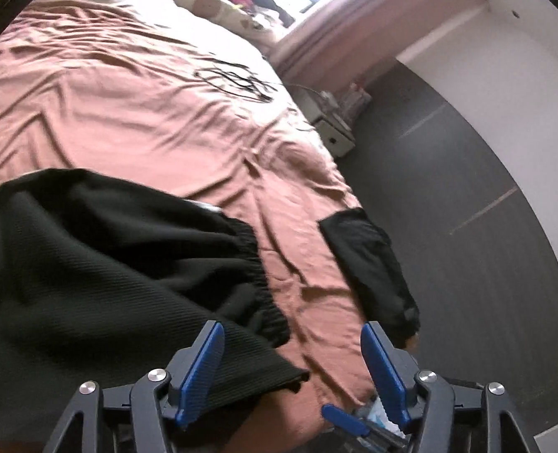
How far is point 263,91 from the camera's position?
0.77 meters

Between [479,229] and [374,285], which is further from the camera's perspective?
[479,229]

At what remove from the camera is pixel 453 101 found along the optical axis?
4.121 feet

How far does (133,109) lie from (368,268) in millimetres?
542

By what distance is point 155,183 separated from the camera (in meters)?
0.31

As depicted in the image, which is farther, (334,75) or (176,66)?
(334,75)

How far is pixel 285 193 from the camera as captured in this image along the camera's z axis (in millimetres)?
530

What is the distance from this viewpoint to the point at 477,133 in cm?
114.2

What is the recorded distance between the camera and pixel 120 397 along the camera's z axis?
0.193ft

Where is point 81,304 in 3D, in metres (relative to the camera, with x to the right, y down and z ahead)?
(-0.131, 0.046, 0.124)

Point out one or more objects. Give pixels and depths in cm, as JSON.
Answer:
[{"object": "white bedside cabinet", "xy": [329, 123], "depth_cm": 152.6}, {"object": "gathered elastic waistband", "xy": [263, 285], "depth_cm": 28.8}, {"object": "brown bed cover", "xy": [122, 106], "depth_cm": 33.7}]

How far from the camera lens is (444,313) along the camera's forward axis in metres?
1.19

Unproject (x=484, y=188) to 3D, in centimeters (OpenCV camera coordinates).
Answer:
(117.3, -26.1, 111.1)

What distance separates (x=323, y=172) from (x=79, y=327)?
2.131 feet

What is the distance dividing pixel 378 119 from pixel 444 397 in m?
1.92

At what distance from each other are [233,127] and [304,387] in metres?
0.50

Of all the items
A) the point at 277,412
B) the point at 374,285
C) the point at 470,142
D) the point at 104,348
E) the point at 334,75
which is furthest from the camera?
the point at 334,75

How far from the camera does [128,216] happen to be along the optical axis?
0.22 meters
